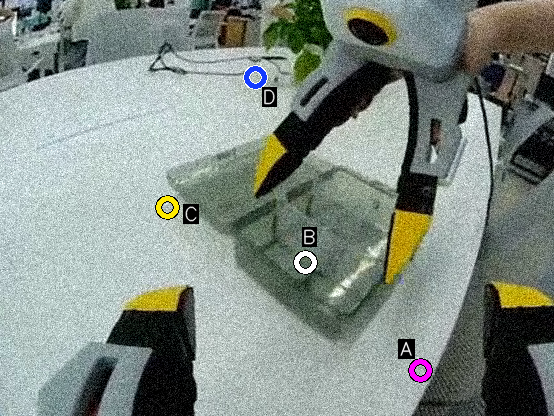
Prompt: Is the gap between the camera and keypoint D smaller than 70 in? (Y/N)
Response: Y

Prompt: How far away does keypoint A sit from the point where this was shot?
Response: 6.7 in

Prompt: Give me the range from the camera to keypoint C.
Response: 11.6 in

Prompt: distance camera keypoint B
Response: 10.1 in

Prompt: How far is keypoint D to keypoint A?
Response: 31.7 in

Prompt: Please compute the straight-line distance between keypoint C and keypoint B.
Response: 6.4 in

